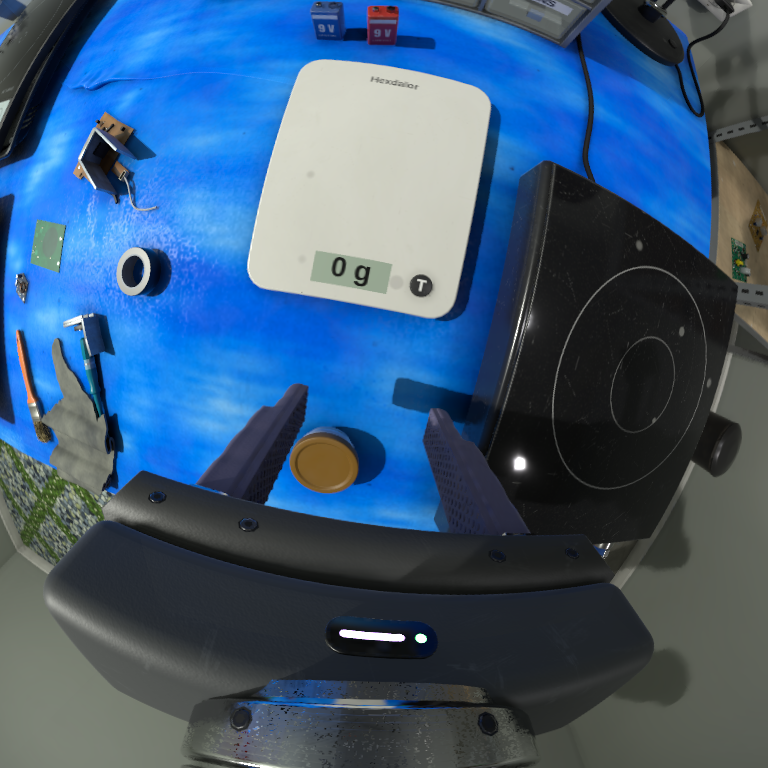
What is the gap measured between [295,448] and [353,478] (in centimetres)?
5.7

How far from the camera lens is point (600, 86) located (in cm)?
20.2

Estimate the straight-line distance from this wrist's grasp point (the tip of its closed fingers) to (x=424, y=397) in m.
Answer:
0.097

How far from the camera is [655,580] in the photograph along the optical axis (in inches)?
45.48

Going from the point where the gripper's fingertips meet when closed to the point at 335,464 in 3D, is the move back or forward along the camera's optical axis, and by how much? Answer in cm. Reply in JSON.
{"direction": "forward", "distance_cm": 6.9}

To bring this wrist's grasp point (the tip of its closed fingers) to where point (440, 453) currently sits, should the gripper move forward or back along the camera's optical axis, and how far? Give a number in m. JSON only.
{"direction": "back", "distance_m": 0.039}

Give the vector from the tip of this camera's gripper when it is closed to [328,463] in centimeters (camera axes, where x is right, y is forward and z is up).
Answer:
(-3.7, 6.8, -4.9)

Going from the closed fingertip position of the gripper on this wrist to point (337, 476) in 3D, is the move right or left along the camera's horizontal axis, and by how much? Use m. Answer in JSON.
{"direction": "left", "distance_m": 0.030}

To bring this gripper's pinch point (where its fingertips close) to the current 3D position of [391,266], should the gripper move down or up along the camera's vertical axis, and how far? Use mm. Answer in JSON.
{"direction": "up", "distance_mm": 109}

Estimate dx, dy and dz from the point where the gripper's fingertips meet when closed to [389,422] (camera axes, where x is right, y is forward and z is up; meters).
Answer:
(0.016, 0.091, -0.016)

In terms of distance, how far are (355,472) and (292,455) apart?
56mm

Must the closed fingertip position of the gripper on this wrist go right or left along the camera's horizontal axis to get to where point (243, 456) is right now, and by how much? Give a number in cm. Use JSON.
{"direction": "left", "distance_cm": 3.9}

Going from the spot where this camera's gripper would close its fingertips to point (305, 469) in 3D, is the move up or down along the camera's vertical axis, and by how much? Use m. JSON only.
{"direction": "down", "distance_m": 0.056}

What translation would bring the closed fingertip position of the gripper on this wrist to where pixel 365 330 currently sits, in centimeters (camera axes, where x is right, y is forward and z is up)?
(-0.5, 6.7, 6.4)

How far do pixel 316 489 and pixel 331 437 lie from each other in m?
0.057

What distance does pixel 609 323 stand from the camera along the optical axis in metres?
0.213

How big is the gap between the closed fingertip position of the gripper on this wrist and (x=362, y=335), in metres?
0.091

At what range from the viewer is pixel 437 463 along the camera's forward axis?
16.7 cm

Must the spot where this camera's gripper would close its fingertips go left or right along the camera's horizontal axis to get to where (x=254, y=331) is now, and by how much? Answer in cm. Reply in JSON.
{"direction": "left", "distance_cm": 10.2}

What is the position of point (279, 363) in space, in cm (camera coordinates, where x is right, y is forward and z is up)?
(-9.1, 27.9, 1.8)
